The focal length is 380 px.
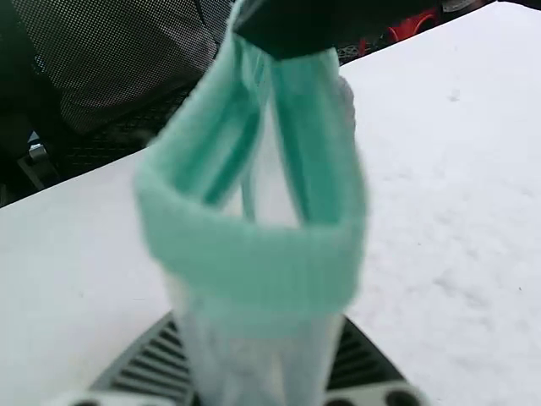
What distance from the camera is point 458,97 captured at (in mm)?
445

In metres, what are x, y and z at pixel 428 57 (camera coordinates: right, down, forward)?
(0.219, -0.205, 0.536)

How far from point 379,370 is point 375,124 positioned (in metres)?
0.356

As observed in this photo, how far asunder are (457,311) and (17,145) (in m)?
1.680

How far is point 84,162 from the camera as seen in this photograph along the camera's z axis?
0.749 m

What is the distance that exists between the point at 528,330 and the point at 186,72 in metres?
0.871

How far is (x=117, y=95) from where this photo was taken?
2.872 feet

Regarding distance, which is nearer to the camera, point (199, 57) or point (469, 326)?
point (469, 326)

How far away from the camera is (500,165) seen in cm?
34.9

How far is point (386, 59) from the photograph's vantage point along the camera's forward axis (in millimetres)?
552

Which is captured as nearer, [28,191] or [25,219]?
[25,219]

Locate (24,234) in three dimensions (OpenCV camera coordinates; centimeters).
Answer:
(-25.7, 3.2, 39.9)

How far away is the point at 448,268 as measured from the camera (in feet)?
0.916

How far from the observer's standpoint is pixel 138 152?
48.5cm

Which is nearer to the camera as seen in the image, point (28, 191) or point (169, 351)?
point (169, 351)

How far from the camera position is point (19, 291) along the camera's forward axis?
342 mm

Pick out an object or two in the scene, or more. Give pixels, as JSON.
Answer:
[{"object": "pouch", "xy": [254, 255]}, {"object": "black mesh chair", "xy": [111, 59]}]

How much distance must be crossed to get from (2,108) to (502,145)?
61.58 inches
